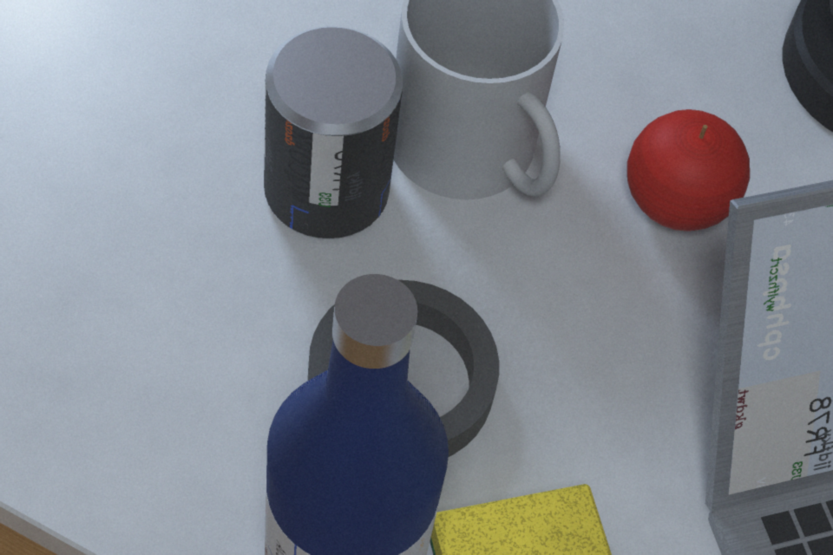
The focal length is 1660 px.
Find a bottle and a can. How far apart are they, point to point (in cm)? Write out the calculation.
Bottle: at (357, 439), depth ≈ 64.6 cm
Can: at (330, 131), depth ≈ 87.6 cm
Difference across the image ≈ 14.2 cm
Depth difference = 87.6 - 64.6 = 23.0 cm
Straight-line distance = √(difference across the image² + depth difference²) = √(14.2² + 23.0²) = 27.0 cm
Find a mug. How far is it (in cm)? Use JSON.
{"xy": [473, 115], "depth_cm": 92.1}
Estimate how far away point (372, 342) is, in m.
0.589
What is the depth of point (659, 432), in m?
0.921
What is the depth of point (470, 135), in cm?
93.6
